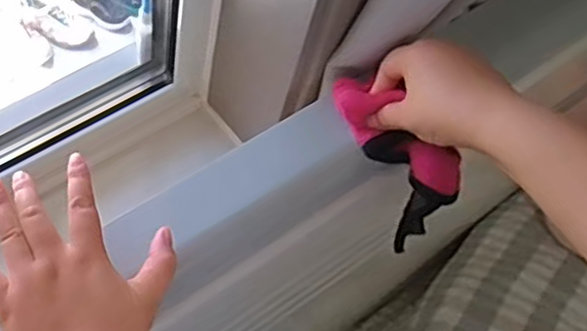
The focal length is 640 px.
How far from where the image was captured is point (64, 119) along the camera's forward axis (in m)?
0.718

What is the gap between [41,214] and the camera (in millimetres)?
416

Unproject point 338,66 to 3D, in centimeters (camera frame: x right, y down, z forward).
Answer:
(3.5, -8.8, 58.2)

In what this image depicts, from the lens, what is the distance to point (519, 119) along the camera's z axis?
1.454 ft

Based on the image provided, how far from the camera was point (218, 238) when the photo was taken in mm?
1022

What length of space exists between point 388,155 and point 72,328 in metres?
0.299

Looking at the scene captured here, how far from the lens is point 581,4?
1333 millimetres

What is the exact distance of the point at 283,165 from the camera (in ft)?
3.298

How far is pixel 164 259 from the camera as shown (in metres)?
0.433

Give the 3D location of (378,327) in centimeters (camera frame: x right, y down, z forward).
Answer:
(11.4, 23.7, 102.7)

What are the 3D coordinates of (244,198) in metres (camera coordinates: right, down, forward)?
(-0.081, 0.050, 1.015)

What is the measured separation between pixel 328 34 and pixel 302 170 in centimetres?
47.1

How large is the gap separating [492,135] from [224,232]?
2.069 feet

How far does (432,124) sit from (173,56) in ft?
1.066

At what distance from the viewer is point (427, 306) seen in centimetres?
98.3

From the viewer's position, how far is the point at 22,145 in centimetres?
69.7
